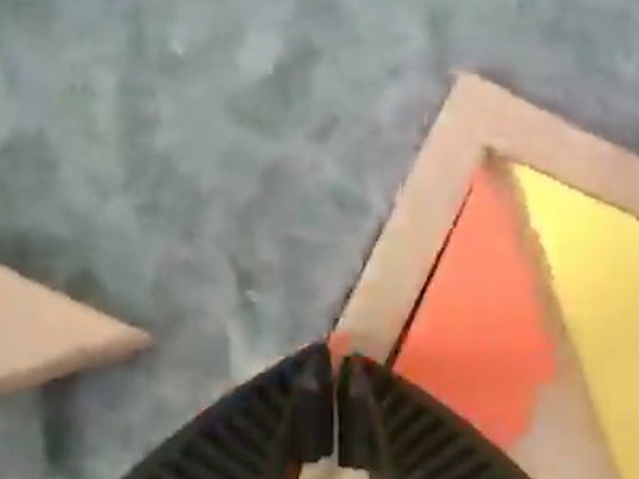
Measure the point at 599,155 to the point at 594,190, straight line. Report lengths in centimetres.
Answer: 0.6 centimeters
Depth of the point at 403,164 from the viewer in centimetres?
Answer: 13.0 centimeters
Depth of the point at 111,328 from the viewer in centimetres?
Answer: 12.7 centimeters
6 centimeters: is the point at 594,190 farther than that from the camera?
Answer: yep
What's the distance between the point at 599,119 and the point at 403,164 in centimetres?
Answer: 3.6 centimeters
how far away is the point at 175,344 from the point at 541,397
Report lengths in centimetres.
Answer: 6.6 centimeters
Depth of the point at 599,119 from the viewer in centimetres?
Answer: 12.7 centimeters
What's the depth to the point at 175,344 in centimetres?
Answer: 13.4 centimeters
